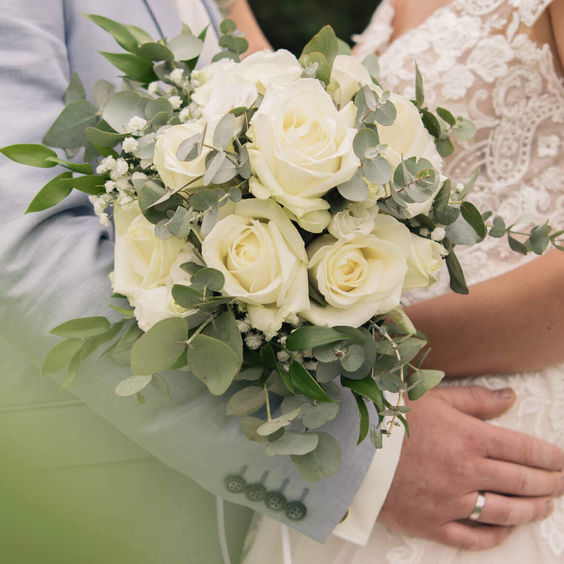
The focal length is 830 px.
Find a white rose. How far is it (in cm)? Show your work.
Location: (301, 150)
Edges: (299, 79), (303, 227)
Size in the image = sqrt((303 - 299)^2 + (227 - 79)^2) = 148 px
Real size: about 9.4 cm
Distance from the camera = focal length * real size / size in the image = 830 * 9.4 / 148 = 52.7 cm
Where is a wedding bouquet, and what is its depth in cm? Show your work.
Location: (266, 229)
Edges: (92, 16), (436, 383)
Size in the image = sqrt((436 - 92)^2 + (383 - 16)^2) = 503 px
Real size: about 33.6 cm
Distance from the camera = focal length * real size / size in the image = 830 * 33.6 / 503 = 55.4 cm
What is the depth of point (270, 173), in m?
0.523
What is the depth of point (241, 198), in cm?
54.4
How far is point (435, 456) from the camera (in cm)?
68.5
